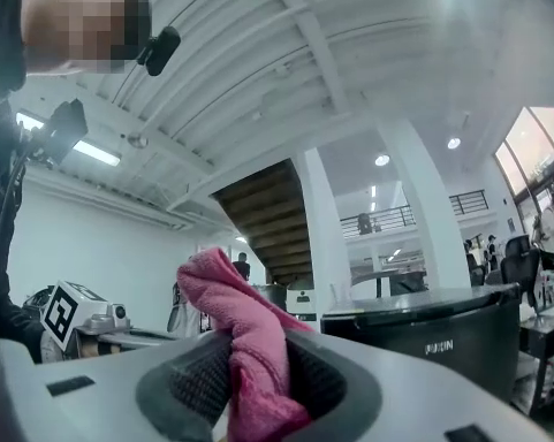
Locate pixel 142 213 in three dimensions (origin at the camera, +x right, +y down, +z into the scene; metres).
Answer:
(-2.209, -0.184, 2.398)

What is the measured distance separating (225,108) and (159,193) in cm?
194.2

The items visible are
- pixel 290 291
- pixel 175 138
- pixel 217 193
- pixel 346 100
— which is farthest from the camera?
pixel 217 193

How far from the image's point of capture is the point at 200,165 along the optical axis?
211.8 centimetres

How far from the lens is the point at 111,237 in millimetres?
2064

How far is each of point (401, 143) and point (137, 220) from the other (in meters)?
3.78

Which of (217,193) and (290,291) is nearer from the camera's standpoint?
(290,291)

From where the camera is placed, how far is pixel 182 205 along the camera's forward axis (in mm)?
2791

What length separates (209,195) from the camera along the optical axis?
8.275 ft

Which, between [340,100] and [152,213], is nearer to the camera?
[340,100]

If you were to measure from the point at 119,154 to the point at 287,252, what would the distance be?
2.90m

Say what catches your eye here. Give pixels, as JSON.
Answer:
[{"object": "cloth", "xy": [243, 357]}]

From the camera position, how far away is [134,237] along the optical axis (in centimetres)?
243.5

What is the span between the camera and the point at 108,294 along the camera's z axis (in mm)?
1760

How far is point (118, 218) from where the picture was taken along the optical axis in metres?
2.25

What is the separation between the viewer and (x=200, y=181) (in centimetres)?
228.6

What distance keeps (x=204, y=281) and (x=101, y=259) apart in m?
3.15

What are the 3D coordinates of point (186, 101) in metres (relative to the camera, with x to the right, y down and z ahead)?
(-0.848, -1.203, 1.429)
